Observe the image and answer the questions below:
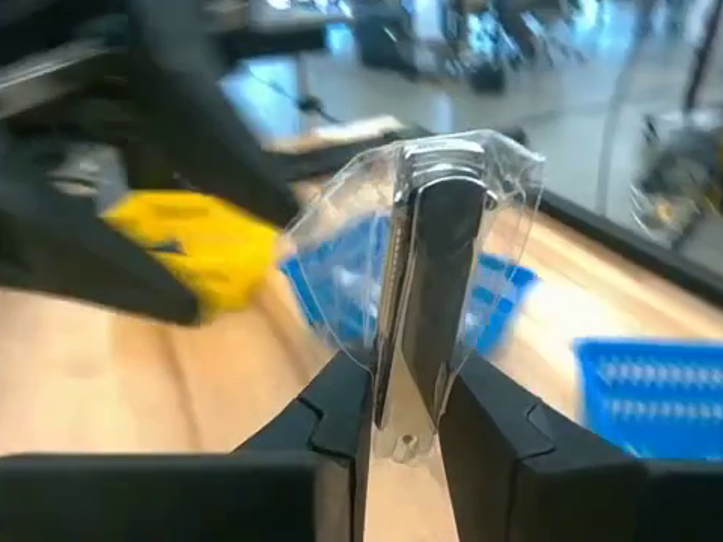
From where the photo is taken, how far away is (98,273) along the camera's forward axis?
0.105 meters

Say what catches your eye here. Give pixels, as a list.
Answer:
- clear wrapper [440,249]

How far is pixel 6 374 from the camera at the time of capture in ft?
1.172

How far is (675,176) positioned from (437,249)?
279.9cm

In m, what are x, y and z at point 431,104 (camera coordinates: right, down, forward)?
(0.524, -1.243, 3.655)

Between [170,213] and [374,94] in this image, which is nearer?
[170,213]

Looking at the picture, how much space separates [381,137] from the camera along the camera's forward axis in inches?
27.85

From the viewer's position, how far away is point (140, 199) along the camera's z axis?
0.532 metres

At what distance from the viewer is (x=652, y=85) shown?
3.770m

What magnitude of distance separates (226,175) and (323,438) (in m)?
0.094

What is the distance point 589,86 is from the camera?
12.679 ft

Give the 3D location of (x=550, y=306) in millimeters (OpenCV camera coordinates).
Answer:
(153, 29, 393)

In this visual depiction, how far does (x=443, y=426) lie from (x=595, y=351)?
0.218m

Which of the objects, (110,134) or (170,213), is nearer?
(110,134)

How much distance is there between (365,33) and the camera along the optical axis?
4.240 meters

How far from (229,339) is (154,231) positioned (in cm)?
17.4

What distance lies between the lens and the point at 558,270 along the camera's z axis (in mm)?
435

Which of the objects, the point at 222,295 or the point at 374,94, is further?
the point at 374,94
